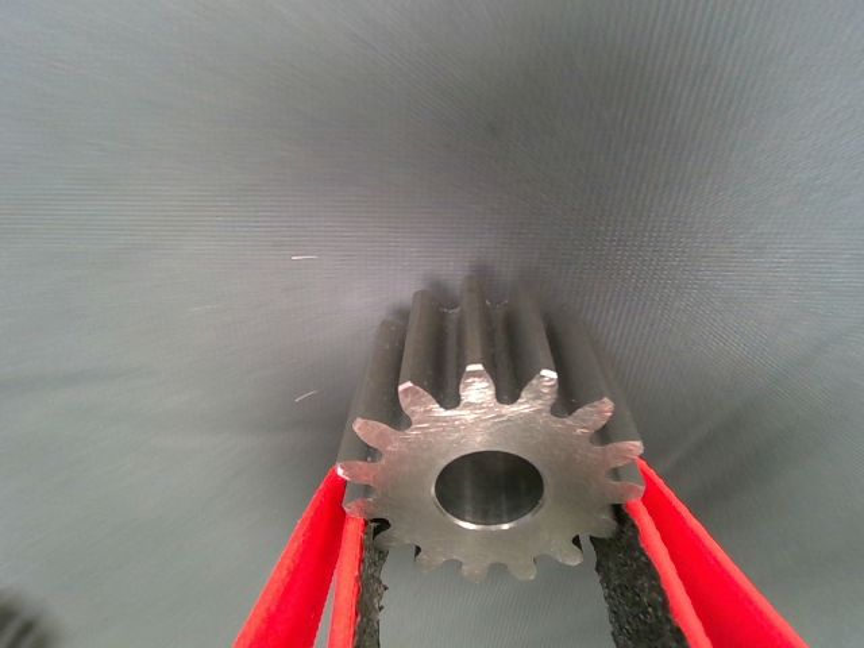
Q: Depth estimate for the small silvery toothed metal gear @ (493, 444), please.
A: 7.0 centimetres.
Q: Planning a pinch grasp on the small silvery toothed metal gear @ (493, 444): how wide is it?
A: 4.4 centimetres.
